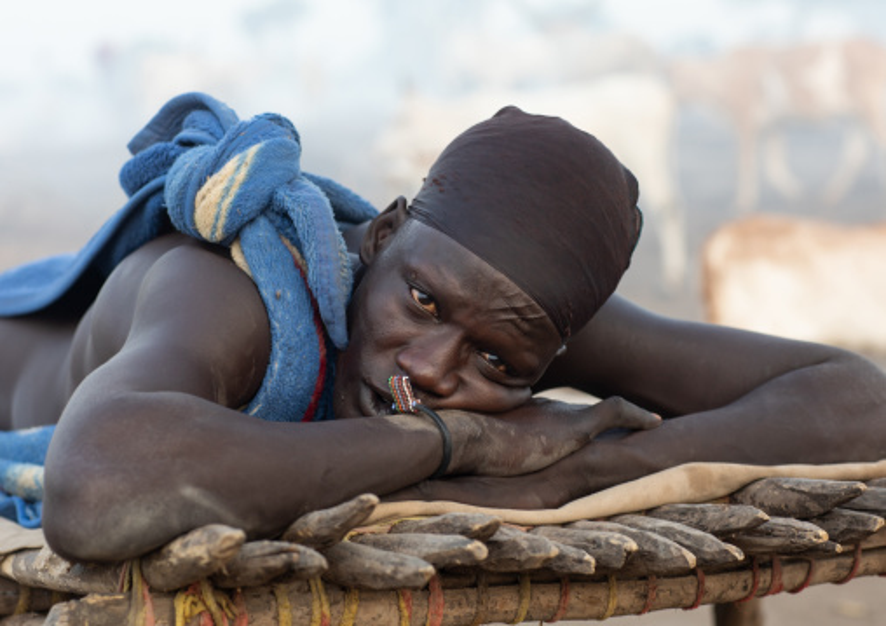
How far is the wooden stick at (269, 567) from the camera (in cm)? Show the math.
Edges: (211, 578), (326, 560)
True size ≈ 6.2 cm
Apparent size = √((326 − 211)² + (578 − 560)²) = 116 px
Focal length ≈ 4060 px
Distance = focal length × true size ÷ apparent size = 4060 × 6.2 ÷ 116 = 217.0 cm
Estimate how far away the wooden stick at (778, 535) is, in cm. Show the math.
Edges: (728, 539), (827, 534)
True size ≈ 5.8 cm
Apparent size = √((827 − 728)² + (539 − 534)²) = 99 px
Distance = focal length × true size ÷ apparent size = 4060 × 5.8 ÷ 99 = 237.9 cm
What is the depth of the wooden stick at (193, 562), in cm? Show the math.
Edges: (145, 581), (243, 531)
True size ≈ 5.9 cm
Apparent size = √((243 − 145)² + (581 − 531)²) = 110 px
Distance = focal length × true size ÷ apparent size = 4060 × 5.9 ÷ 110 = 217.8 cm
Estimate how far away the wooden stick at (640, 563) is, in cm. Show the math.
Edges: (568, 526), (696, 560)
True size ≈ 7.5 cm
Apparent size = √((696 − 568)² + (560 − 526)²) = 132 px
Distance = focal length × true size ÷ apparent size = 4060 × 7.5 ÷ 132 = 230.7 cm
